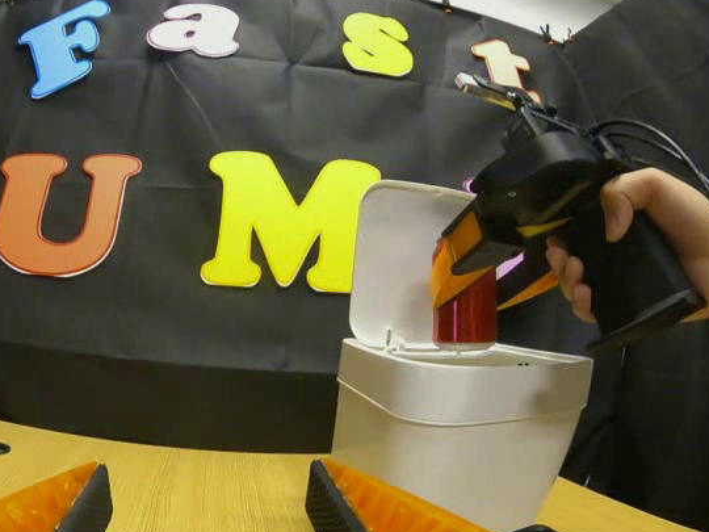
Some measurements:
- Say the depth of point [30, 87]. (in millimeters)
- 633mm.
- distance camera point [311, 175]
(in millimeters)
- Depth: 831mm.
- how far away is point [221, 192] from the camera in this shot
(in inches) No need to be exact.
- The depth is 30in.
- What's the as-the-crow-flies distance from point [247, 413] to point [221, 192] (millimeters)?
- 471mm
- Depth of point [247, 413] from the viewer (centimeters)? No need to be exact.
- Estimated at 70cm.
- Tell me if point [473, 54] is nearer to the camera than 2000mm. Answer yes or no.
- Yes
